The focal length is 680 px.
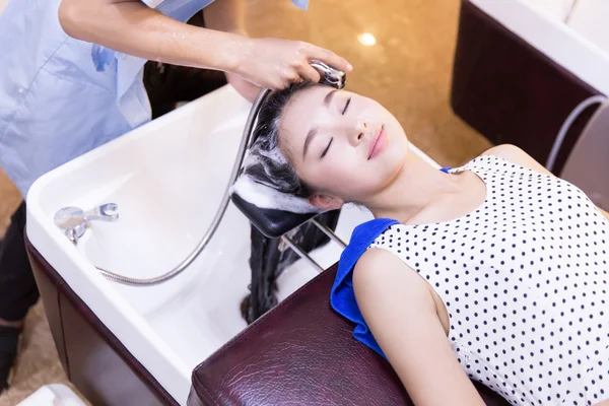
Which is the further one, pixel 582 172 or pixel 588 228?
pixel 582 172

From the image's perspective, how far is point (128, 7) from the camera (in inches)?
44.4

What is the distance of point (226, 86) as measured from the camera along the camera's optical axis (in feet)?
5.30

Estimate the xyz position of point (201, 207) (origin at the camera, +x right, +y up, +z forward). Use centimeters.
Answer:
(-25, -1, 167)

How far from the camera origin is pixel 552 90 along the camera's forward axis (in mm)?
1923

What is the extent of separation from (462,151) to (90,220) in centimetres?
147

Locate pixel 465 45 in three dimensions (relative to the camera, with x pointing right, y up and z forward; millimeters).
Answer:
(511, 501, 2168)

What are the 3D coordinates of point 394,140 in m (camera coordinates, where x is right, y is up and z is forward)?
(0.17, 0.12, 1.26)

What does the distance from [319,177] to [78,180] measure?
0.51 m

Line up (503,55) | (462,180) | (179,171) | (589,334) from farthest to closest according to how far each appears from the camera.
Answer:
1. (503,55)
2. (179,171)
3. (462,180)
4. (589,334)

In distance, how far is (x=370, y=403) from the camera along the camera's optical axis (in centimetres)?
111

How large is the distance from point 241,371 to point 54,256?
1.51 feet

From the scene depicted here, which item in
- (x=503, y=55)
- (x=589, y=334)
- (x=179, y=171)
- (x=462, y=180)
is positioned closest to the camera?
(x=589, y=334)

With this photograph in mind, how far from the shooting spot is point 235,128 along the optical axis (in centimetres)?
165

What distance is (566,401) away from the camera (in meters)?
1.12

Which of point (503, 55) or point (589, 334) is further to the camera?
point (503, 55)

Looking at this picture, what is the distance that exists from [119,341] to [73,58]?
22.6 inches

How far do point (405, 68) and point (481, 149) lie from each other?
0.48 metres

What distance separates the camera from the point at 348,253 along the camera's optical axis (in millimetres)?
1235

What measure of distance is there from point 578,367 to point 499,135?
1226 millimetres

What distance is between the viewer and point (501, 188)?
4.18 ft

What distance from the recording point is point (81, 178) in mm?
1407

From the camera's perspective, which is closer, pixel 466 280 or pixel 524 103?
pixel 466 280
